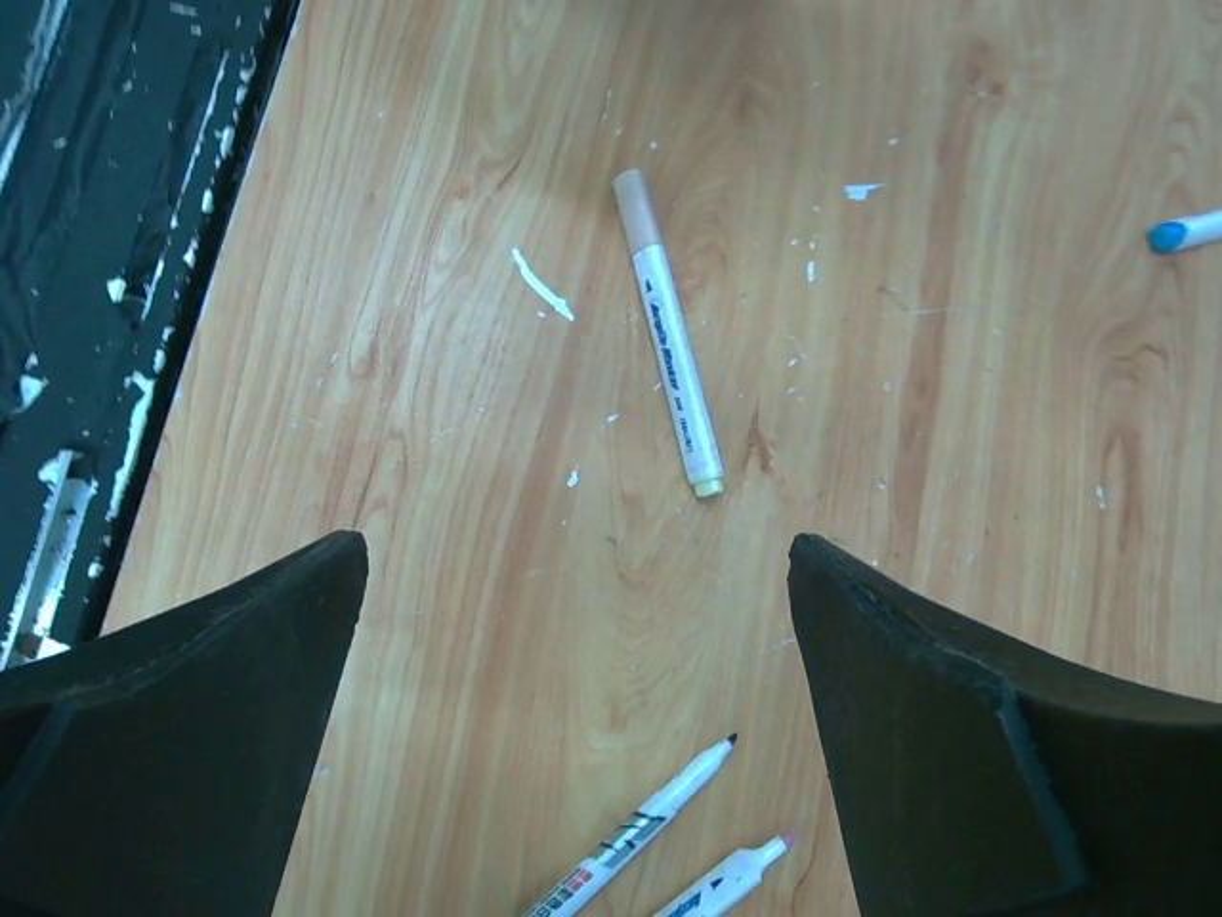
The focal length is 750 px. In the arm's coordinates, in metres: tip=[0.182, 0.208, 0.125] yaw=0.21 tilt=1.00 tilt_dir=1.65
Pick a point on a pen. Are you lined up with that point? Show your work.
Pen: pixel (676, 362)
Going straight down, the gripper lands at: (520, 549)
Offset right in the picture ≈ 0.055 m
Offset up in the picture ≈ 0.068 m
Picture right, in the arm's axes = (cos(yaw), sin(yaw)) = (cos(0.21), sin(0.21)) = (0.978, 0.208)
Picture up, in the arm's axes = (-sin(yaw), cos(yaw)) = (-0.208, 0.978)
Move = offset right × picture right + offset up × picture up = 0.055 × (0.978, 0.208) + 0.068 × (-0.208, 0.978) = (0.040, 0.078) m
Goal = tip + move = (0.182, 0.208) + (0.040, 0.078) = (0.222, 0.286) m
Length of the move = √(0.040² + 0.078²) = 0.088 m
Lined up (within 0.02 m)? 0.088 ≥ 0.02, so no
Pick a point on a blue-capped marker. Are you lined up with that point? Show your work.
Blue-capped marker: pixel (1180, 234)
Going straight down, the gripper lands at: (520, 549)
Offset right in the picture ≈ 0.277 m
Offset up in the picture ≈ 0.132 m
Picture right, in the arm's axes = (cos(yaw), sin(yaw)) = (cos(0.21), sin(0.21)) = (0.978, 0.208)
Picture up, in the arm's axes = (-sin(yaw), cos(yaw)) = (-0.208, 0.978)
Move = offset right × picture right + offset up × picture up = 0.277 × (0.978, 0.208) + 0.132 × (-0.208, 0.978) = (0.243, 0.187) m
Goal = tip + move = (0.182, 0.208) + (0.243, 0.187) = (0.425, 0.395) m
Length of the move = √(0.243² + 0.187²) = 0.307 m
Lined up (within 0.02 m)? 0.307 ≥ 0.02, so no
